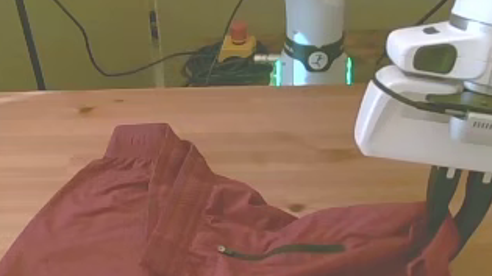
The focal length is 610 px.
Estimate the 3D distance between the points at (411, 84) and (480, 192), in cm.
12.1
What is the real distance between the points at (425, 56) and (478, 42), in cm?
3.8
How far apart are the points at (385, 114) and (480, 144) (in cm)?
8.2
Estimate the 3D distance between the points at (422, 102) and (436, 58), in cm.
4.3
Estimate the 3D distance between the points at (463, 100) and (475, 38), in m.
0.055
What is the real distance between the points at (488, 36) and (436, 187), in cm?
13.9
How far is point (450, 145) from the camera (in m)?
0.497
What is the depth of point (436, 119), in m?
0.491
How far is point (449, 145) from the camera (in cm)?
49.7
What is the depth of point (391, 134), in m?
0.499
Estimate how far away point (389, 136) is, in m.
0.499
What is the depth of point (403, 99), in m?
0.490
